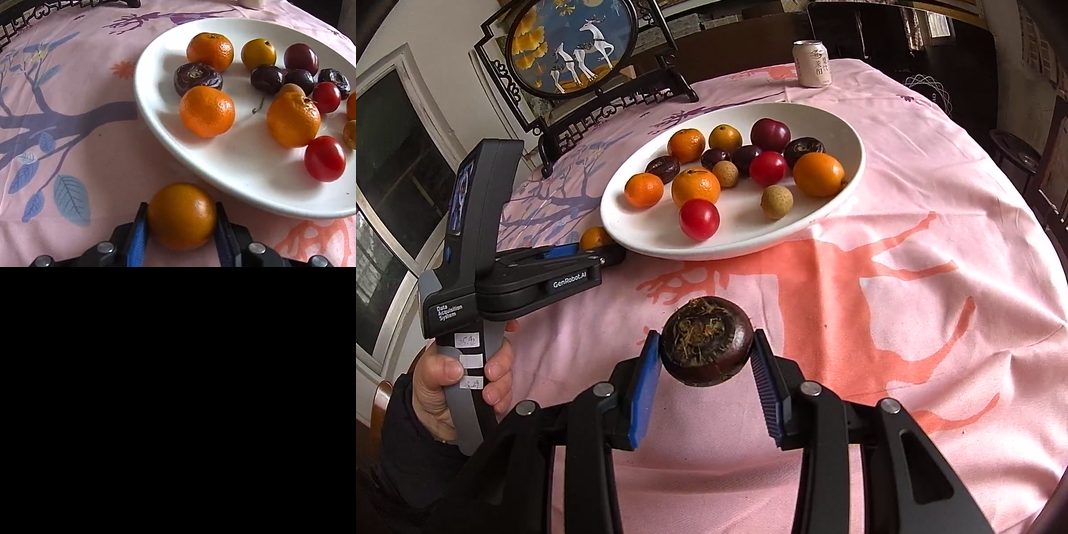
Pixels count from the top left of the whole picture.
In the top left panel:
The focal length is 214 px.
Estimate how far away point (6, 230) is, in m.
0.112
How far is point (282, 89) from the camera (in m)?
0.159
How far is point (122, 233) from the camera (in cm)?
9.1
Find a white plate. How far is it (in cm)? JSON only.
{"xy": [250, 183], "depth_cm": 12.7}
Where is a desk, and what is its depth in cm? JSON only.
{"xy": [41, 176], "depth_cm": 14.0}
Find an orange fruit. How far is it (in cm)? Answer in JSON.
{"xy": [182, 216], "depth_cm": 9.6}
